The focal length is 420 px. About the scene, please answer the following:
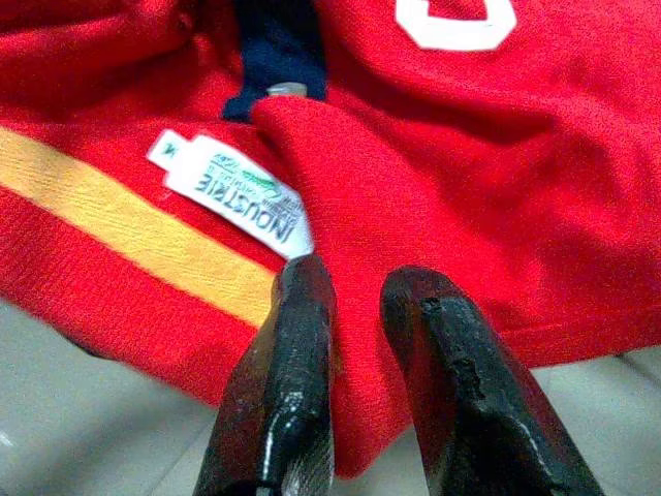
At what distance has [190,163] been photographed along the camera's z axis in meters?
0.127

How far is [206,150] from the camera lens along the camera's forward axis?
0.426ft

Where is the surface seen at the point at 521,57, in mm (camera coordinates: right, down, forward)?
(68, -66, 145)

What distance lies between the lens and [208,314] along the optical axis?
10.9 centimetres

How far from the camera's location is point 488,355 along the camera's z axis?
0.064 meters

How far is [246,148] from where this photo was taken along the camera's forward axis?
13.3cm

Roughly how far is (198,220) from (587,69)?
143 millimetres

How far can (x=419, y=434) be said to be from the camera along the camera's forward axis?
7.3 cm

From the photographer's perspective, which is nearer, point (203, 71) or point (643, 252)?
point (643, 252)

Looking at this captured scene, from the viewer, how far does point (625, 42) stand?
157 millimetres

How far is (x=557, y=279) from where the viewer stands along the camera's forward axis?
120 mm

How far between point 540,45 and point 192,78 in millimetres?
127

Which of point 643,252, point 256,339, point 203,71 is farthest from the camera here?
point 203,71

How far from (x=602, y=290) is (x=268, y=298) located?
3.69 inches

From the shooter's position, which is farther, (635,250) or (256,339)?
(635,250)

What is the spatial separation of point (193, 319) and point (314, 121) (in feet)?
0.226

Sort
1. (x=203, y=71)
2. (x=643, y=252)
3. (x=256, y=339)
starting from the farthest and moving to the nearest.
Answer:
(x=203, y=71), (x=643, y=252), (x=256, y=339)

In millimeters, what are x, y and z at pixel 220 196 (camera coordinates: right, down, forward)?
(-33, -15, 126)

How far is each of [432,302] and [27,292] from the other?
0.090 m

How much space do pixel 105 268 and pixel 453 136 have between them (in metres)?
0.114

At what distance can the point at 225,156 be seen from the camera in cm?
13.1

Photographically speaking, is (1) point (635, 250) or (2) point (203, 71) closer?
(1) point (635, 250)

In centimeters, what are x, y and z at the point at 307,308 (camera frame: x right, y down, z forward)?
(-0.4, 1.2, 7.6)
